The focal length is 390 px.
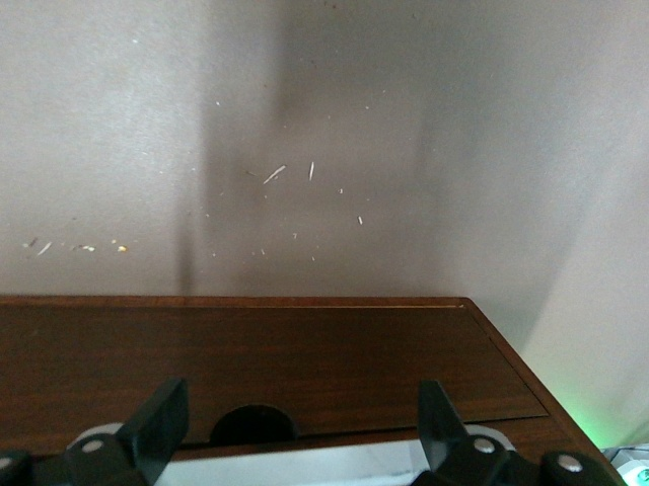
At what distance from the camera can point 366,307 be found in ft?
0.935

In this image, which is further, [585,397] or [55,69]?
[585,397]

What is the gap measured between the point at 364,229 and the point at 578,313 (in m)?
0.228

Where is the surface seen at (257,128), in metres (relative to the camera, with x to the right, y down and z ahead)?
(-0.040, -0.068, 0.223)

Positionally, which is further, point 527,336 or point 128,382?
point 527,336

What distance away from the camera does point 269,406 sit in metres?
0.193

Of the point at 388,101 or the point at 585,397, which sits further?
the point at 585,397

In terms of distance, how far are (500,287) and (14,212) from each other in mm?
335

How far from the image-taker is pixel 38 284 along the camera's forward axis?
24.1cm

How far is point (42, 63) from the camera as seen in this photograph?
0.189m

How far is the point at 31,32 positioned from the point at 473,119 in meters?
0.240

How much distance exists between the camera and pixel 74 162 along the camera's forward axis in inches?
8.38

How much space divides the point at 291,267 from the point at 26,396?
156mm

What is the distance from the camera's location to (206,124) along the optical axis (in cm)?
21.7

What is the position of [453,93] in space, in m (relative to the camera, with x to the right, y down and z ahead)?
(0.076, -0.093, 0.236)

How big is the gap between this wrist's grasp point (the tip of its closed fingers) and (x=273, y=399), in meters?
0.041

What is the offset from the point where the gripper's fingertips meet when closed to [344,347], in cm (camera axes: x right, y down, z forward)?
(2.1, 0.0, 7.7)

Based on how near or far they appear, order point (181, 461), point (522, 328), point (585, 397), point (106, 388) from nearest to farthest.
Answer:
point (181, 461) < point (106, 388) < point (522, 328) < point (585, 397)

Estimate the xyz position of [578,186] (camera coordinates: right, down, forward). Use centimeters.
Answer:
(18.4, -4.5, 28.6)

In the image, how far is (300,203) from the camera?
0.821 ft

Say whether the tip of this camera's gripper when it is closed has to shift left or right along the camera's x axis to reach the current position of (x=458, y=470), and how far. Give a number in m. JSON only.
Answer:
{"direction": "right", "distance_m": 0.042}

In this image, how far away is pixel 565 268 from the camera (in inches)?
12.68

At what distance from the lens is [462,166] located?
0.261 metres

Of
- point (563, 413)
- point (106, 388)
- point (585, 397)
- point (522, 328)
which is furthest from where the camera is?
point (585, 397)

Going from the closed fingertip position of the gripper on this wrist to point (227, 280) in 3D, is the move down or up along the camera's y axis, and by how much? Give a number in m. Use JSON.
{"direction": "up", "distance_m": 0.039}

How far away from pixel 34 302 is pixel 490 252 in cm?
31.1

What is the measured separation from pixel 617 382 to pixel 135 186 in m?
0.490
